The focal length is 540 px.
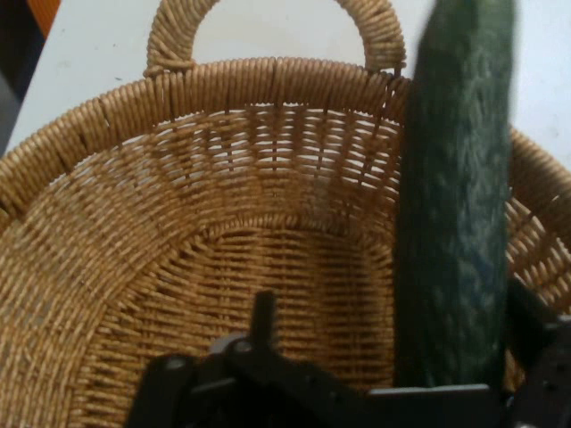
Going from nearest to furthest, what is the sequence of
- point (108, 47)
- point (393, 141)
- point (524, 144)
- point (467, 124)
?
point (467, 124) → point (524, 144) → point (393, 141) → point (108, 47)

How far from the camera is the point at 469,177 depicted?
0.530 feet

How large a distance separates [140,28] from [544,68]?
0.285 meters

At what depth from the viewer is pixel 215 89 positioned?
10.17 inches

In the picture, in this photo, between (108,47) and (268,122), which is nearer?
(268,122)

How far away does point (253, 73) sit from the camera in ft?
0.836

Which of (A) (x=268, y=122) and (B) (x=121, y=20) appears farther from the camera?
(B) (x=121, y=20)

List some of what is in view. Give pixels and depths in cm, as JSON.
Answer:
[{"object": "cucumber", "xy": [458, 223], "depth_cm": 15.9}]

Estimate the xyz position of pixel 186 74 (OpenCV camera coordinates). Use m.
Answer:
(-0.046, -0.064, 0.250)

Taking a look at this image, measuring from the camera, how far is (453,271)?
0.156 meters

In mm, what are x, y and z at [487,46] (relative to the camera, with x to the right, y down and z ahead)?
(63, -52, 170)

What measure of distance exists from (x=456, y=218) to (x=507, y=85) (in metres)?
0.048

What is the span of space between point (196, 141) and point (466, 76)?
0.471ft

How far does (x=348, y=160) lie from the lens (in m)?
0.278

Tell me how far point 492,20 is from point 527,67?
9.47 inches

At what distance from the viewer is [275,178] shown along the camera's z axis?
11.29 inches

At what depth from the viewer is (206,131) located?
270 mm

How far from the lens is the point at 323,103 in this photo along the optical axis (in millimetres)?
264
